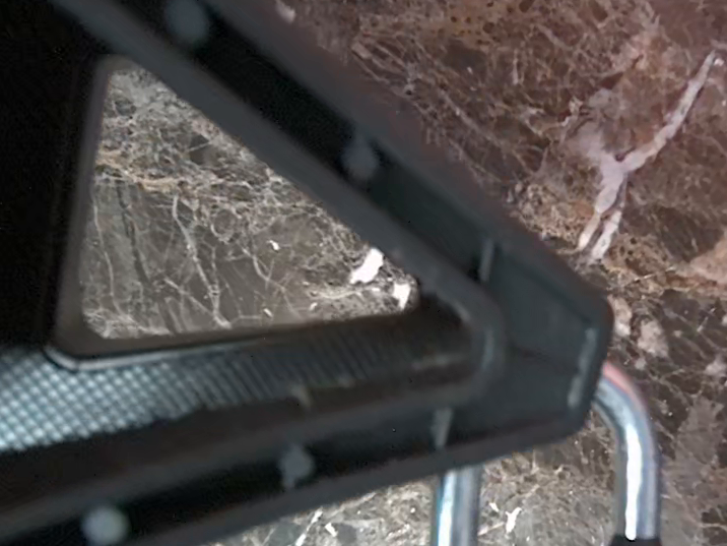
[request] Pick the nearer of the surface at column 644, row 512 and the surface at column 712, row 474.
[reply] The surface at column 644, row 512 sits closer.
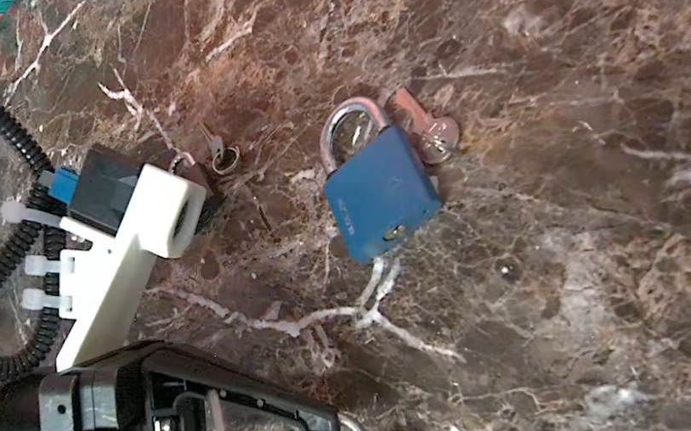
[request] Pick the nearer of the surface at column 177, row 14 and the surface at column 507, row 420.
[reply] The surface at column 507, row 420 sits closer.
